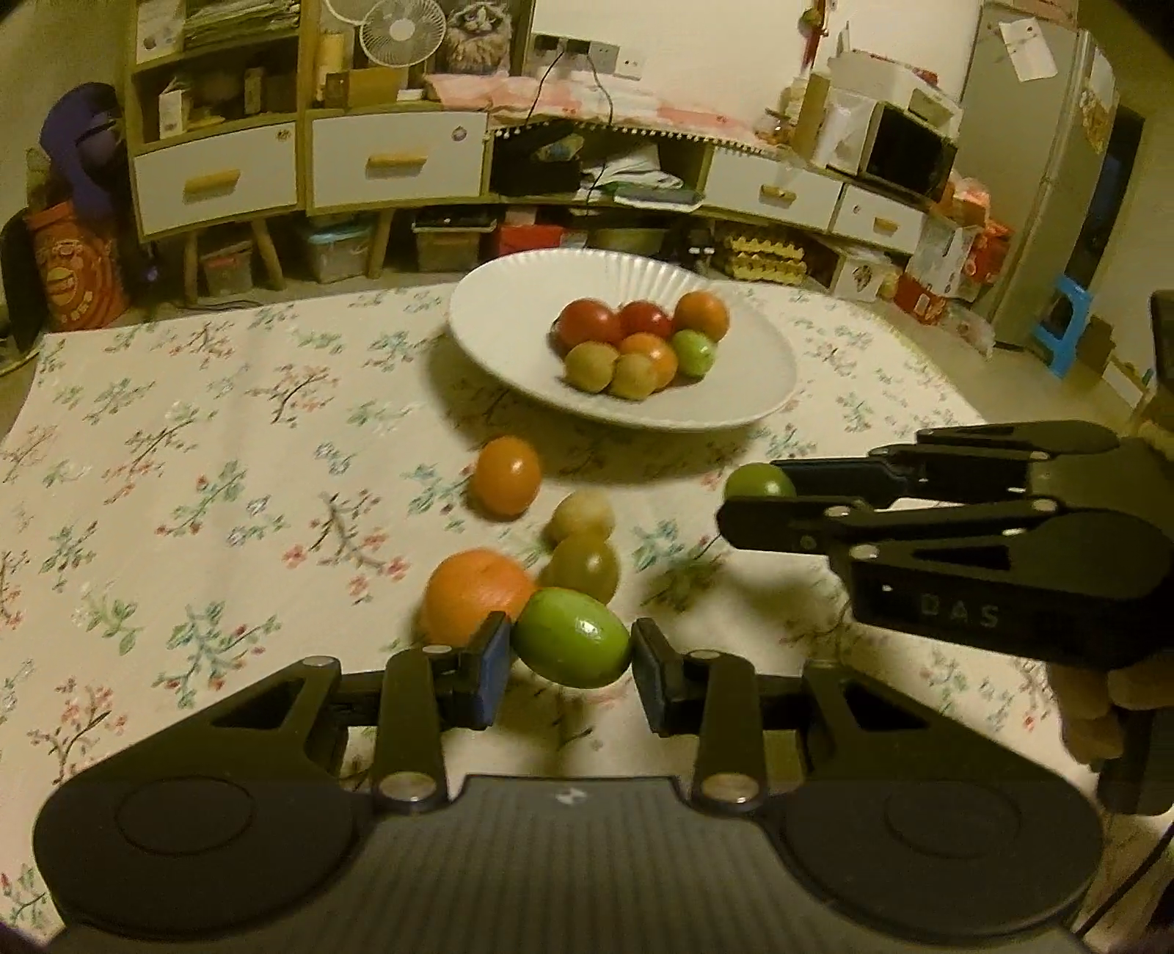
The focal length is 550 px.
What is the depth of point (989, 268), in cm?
141.5
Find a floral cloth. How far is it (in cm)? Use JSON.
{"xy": [226, 498], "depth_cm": 21.8}
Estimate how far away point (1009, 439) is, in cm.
14.7
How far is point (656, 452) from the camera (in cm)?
28.0
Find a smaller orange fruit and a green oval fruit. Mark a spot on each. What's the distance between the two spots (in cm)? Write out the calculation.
Smaller orange fruit: pixel (507, 478), depth ≈ 23.0 cm
Green oval fruit: pixel (569, 637), depth ≈ 13.9 cm
Difference across the image ≈ 5.2 cm
Depth difference = 23.0 - 13.9 = 9.1 cm
Total distance = √(difference across the image² + depth difference²) = √(5.2² + 9.1²) = 10.5 cm
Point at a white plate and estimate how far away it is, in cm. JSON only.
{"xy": [503, 310], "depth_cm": 31.8}
